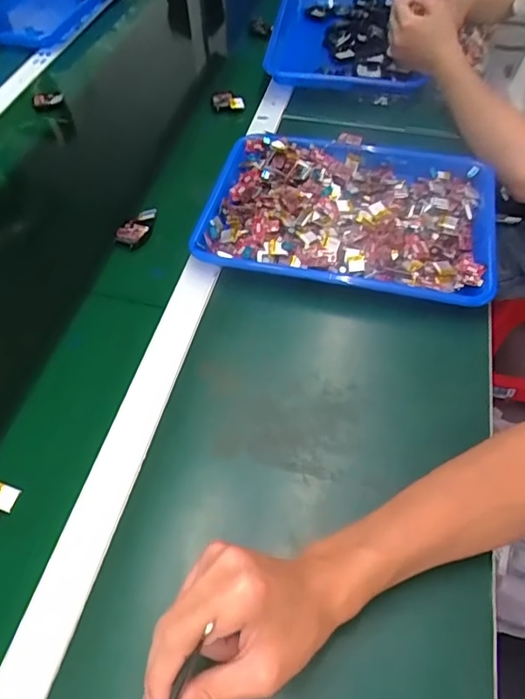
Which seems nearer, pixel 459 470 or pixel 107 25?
pixel 459 470

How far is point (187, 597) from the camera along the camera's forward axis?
308 millimetres

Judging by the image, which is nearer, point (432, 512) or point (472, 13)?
point (432, 512)

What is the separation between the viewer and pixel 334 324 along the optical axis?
541mm

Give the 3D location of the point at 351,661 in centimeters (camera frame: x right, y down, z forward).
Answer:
(6.4, 22.3, 36.4)

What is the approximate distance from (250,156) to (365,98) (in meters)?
0.225

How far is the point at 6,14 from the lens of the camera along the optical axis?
1.118m

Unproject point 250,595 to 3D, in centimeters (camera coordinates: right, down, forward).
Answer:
(-0.7, 14.3, 29.6)

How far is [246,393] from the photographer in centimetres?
49.0

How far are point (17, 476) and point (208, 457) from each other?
26.9 cm

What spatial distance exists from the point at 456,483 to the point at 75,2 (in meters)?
1.233

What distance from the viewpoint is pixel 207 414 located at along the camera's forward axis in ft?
1.545

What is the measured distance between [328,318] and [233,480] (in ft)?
0.677

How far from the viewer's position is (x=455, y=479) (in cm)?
39.3

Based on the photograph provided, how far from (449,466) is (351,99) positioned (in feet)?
1.897

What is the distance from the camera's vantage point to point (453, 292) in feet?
1.717

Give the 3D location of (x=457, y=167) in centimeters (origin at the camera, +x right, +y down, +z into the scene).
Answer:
(24.5, -22.9, 64.2)

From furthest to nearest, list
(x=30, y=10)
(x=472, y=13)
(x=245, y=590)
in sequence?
(x=30, y=10)
(x=472, y=13)
(x=245, y=590)

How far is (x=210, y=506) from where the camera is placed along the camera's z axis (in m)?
0.427

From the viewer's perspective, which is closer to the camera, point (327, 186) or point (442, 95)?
point (327, 186)

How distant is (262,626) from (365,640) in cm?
11.1

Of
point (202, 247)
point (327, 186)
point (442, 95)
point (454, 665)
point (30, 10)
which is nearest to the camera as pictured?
point (454, 665)

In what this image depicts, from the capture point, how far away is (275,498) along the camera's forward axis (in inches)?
16.97
